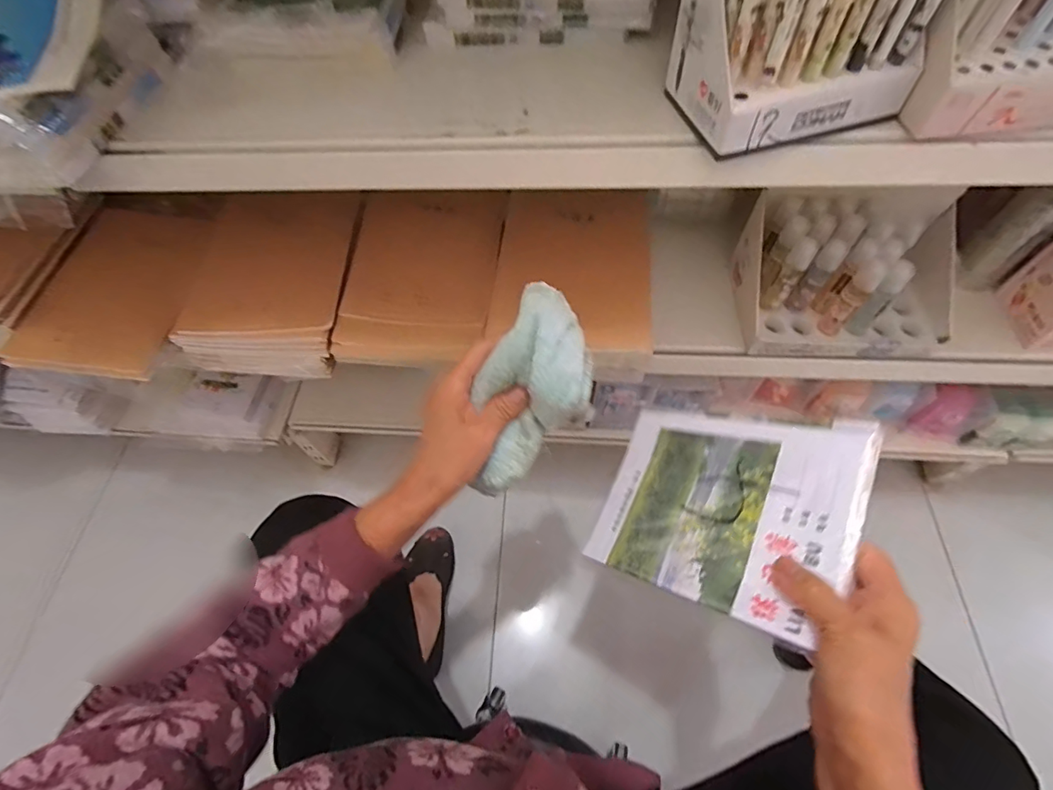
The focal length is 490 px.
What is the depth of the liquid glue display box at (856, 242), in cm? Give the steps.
Edges: (731, 271), (955, 271)
Physical size ≈ 26.7 cm
Size in pixels = 955 − 731 = 224 px
Distance = focal length × physical size ÷ size in pixels = 490 × 26.7 ÷ 224 = 58.4 cm
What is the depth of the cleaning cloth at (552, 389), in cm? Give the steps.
Edges: (574, 312), (476, 490)
Physical size ≈ 15.6 cm
Size in pixels = √((574 − 476)² + (490 − 312)²) = 203 px
Distance = focal length × physical size ÷ size in pixels = 490 × 15.6 ÷ 203 = 37.7 cm
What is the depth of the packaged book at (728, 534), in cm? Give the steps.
Edges: (626, 451), (858, 547)
Physical size ≈ 19.7 cm
Size in pixels = √((858 − 626)² + (547 − 451)²) = 251 px
Distance = focal length × physical size ÷ size in pixels = 490 × 19.7 ÷ 251 = 38.5 cm
